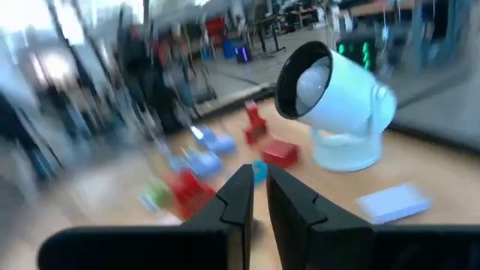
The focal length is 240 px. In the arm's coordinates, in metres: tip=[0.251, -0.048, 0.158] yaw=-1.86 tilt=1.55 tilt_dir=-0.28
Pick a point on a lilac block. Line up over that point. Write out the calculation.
Lilac block: pixel (393, 202)
Spot straight below the gripper: below the picture
Error right in the picture ≈ 0.115 m
Error up in the picture ≈ 0.133 m
Picture right, in the arm's axes = (cos(yaw), sin(yaw)) = (cos(-1.86), sin(-1.86)) = (-0.285, -0.958)
Picture up, in the arm's axes = (-sin(yaw), cos(yaw)) = (0.958, -0.285)
Move = error right × picture right + error up × picture up = 0.115 × (-0.285, -0.958) + 0.133 × (0.958, -0.285) = (0.095, -0.148) m
Target = tip + move = (0.251, -0.048) + (0.095, -0.148) = (0.346, -0.196) m
Distance to move = √(0.095² + (-0.148)²) = 0.176 m
Lined up before the move (within 0.02 m)? 0.176 ≥ 0.02, so no
